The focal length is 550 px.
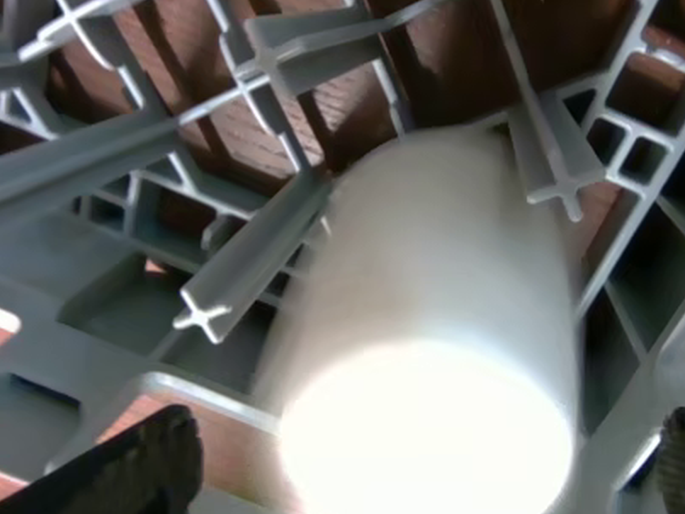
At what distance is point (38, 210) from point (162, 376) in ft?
0.186

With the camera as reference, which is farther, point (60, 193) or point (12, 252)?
point (12, 252)

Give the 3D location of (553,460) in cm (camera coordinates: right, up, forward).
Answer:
(3.9, -3.7, 9.7)

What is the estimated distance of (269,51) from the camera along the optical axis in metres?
0.088

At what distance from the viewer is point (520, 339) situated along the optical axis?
0.319 feet

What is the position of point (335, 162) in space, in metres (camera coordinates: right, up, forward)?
(-0.002, 0.031, 0.180)

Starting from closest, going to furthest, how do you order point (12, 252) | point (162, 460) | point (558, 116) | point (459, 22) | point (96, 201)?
point (162, 460) → point (558, 116) → point (459, 22) → point (12, 252) → point (96, 201)

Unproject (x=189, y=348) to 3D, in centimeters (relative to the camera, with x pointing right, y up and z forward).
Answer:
(-4.6, -2.8, 17.8)

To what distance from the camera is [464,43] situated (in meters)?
0.156

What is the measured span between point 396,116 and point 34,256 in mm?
121

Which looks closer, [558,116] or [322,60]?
[322,60]

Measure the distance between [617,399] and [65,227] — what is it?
0.184 meters

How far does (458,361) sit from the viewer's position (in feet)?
0.307

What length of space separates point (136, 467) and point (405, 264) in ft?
0.183

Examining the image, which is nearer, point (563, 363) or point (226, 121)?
point (563, 363)

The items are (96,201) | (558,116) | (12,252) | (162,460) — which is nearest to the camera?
(162,460)

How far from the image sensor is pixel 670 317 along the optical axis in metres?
0.130

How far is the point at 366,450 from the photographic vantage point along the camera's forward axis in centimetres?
10.4

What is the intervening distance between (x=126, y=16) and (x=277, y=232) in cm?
9.3

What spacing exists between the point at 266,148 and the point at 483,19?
0.082 m

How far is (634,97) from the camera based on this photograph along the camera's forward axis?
0.150m

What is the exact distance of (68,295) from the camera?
178 mm

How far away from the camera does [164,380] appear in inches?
6.50
